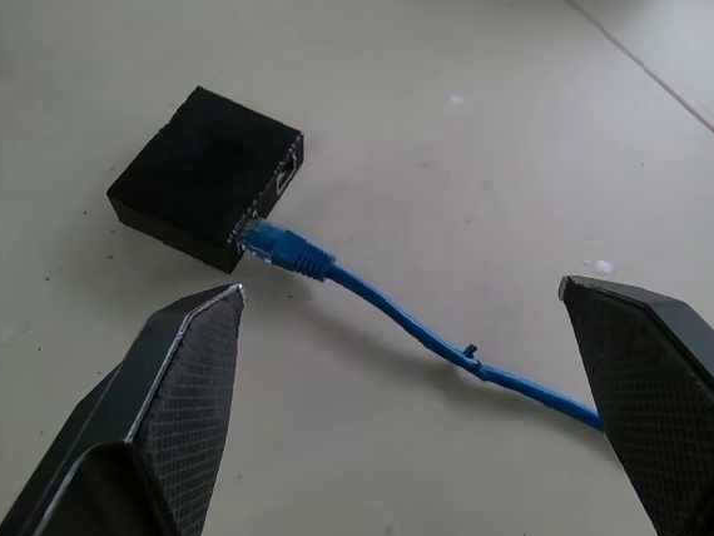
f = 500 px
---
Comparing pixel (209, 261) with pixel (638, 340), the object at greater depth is pixel (209, 261).
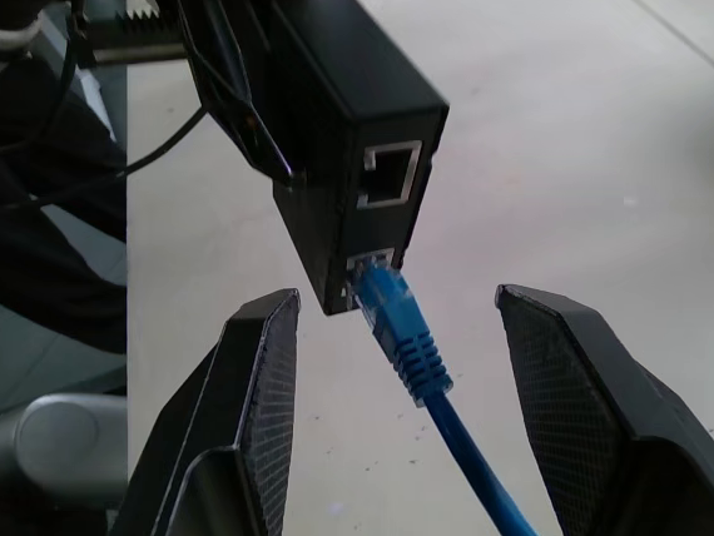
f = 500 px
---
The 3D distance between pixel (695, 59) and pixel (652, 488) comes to 36cm.
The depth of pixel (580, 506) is 7cm.
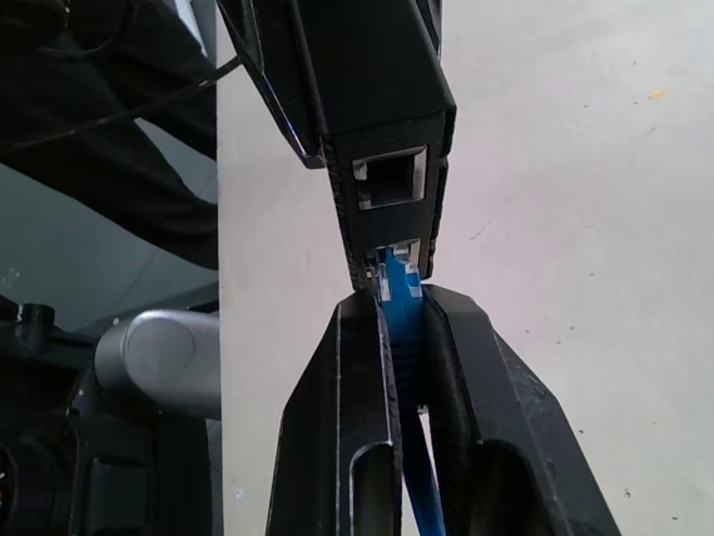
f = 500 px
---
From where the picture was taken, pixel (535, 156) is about 25cm away.
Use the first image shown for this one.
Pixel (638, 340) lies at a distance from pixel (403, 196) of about 14cm.
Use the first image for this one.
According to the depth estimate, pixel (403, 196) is 21cm from the camera.
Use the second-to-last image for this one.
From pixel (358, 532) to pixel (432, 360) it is 14cm.
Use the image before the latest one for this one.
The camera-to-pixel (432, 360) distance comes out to 9cm.
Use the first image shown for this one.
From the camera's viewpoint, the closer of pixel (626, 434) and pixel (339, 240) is pixel (626, 434).
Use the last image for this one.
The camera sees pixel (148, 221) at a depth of 91cm.
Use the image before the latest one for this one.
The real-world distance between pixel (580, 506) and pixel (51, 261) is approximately 97cm.
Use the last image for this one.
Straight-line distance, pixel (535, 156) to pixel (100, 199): 80cm.
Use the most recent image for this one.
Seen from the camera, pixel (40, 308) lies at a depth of 56cm.
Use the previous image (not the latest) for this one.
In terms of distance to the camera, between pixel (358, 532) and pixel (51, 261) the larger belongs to pixel (51, 261).
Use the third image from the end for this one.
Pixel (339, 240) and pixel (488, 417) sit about 8cm from each other.
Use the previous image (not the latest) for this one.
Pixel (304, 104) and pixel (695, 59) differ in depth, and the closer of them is pixel (304, 104).
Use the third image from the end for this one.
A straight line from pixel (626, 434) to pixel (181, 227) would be 14cm long.
